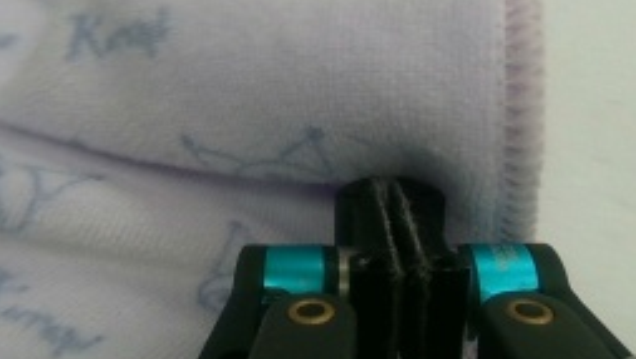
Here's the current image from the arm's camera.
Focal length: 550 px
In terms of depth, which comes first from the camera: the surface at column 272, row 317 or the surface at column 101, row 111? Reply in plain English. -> Weighing the surface at column 272, row 317 against the surface at column 101, row 111 for camera distance, the nearer is the surface at column 272, row 317.
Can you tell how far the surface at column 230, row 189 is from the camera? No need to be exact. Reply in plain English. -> From where the picture was taken, the surface at column 230, row 189 is about 0.11 m away.
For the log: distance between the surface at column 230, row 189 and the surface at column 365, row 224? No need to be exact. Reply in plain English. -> The segment joining the surface at column 230, row 189 and the surface at column 365, row 224 has a length of 0.03 m.
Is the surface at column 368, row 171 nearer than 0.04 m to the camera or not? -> no
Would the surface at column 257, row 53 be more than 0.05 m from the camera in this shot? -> yes
